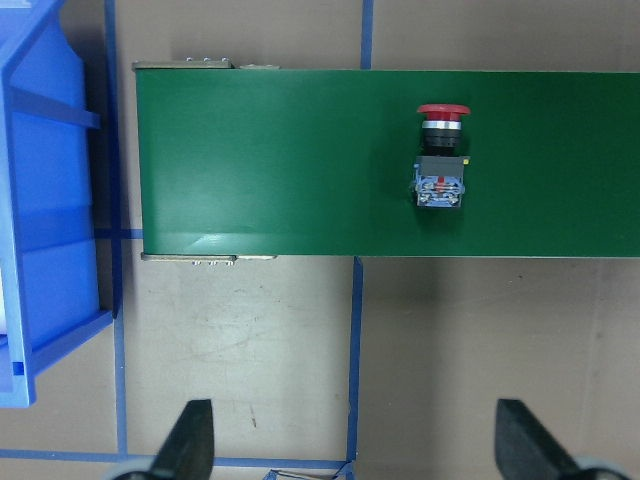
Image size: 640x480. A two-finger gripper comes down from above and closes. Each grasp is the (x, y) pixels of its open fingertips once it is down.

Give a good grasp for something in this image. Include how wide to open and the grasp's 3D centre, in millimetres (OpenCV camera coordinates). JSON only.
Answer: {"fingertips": [[400, 167], [469, 163]], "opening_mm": 55, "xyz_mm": [88, -59, 368]}

